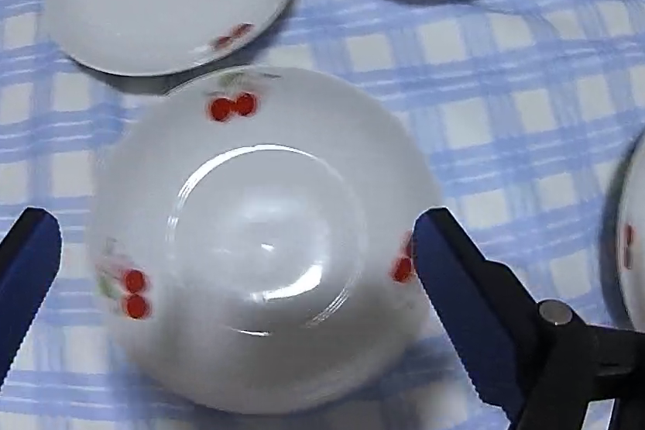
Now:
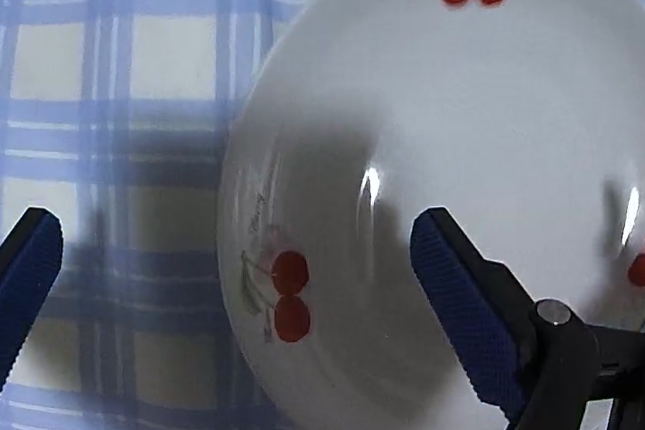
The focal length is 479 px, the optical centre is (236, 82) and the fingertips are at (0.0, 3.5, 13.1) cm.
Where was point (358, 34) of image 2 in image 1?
[161, 148]
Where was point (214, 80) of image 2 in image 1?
[92, 185]
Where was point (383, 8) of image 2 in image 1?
[173, 133]
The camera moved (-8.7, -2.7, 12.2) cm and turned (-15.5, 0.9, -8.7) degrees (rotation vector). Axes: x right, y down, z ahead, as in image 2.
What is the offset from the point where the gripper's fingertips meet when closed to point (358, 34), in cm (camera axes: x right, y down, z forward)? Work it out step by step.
Match in image 1: (161, 148)
Lens distortion: small
Without the rotation = (161, 148) rotated by (15.5, -0.9, 8.7) degrees = (154, 5)
Parallax in x = 154 − 358 = -204 px
Pixels from centre = 154 − 236 = -82 px
Depth = (focal length × move right − pixels from centre × move ahead) / parallax = (479 × (-8.7) − (-82) × 12.2) / (-204) = (-4167.3 − (-1000.4)) / (-204) = -3166.9 / (-204) = 15.5 cm
Right of the camera = (x − centre x) × depth / focal length = (358 − 236) × 15.5 / 479 = 3.9 cm
Down from the camera = (y − centre y) × depth / focal length = (34 − 82) × 15.5 / 479 = -1.6 cm
From the fingertips = (right, down, depth) − fingertips = (3.9, -1.6, 15.5) − (0.0, 3.5, 13.1) = (3.9, -5.1, 2.4) cm
Would the fingertips close on that exact spot? no
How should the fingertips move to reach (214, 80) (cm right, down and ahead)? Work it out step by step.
Match in image 1: (92, 185)
Lens distortion: too large to triangulate
Estimated depth ≈ 15.7 cm
Right of the camera = (x − centre x) × depth / focal length = (214 − 236) × 15.7 / 479 = -0.7 cm
Down from the camera = (y − centre y) × depth / focal length = (80 − 82) × 15.7 / 479 = -0.1 cm
From the fingertips = (right, down, depth) − fingertips = (-0.7, -0.1, 15.7) − (0.0, 3.5, 13.1) = (-0.7, -3.6, 2.6) cm
Would the fingertips close on that exact spot? no
